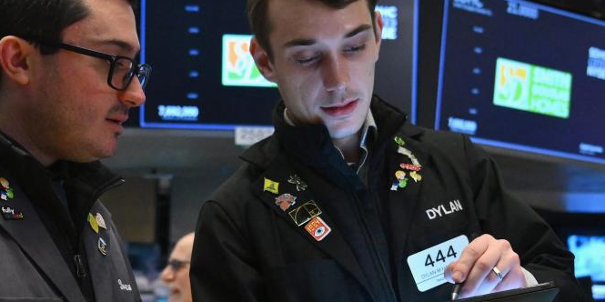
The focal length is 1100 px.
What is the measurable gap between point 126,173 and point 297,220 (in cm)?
351

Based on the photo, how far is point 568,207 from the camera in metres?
6.57

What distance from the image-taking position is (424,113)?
475 centimetres

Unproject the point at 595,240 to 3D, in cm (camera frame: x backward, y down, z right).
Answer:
(-669, 54, 174)

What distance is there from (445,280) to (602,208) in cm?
502

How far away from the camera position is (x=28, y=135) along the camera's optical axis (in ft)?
5.89

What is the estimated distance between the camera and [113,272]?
1.87 metres

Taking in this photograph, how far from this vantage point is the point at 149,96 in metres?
4.54

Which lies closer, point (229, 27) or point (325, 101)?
point (325, 101)

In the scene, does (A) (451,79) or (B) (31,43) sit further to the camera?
(A) (451,79)

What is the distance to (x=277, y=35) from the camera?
206 centimetres

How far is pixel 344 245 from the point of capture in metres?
1.93

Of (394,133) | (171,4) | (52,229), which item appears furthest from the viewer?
(171,4)

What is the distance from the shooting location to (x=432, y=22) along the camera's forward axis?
4806 mm

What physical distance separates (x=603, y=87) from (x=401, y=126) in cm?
341

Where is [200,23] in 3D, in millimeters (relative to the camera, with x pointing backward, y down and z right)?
(-4621, -537, -428)

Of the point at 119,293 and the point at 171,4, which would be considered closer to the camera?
the point at 119,293

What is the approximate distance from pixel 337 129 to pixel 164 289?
3.57m

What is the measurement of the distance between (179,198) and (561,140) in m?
1.85

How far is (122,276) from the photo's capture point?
6.29 feet

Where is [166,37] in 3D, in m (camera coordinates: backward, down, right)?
(-4.59, -0.47, -0.57)

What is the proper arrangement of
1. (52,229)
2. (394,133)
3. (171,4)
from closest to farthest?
(52,229) → (394,133) → (171,4)

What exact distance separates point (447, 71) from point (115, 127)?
3160 mm
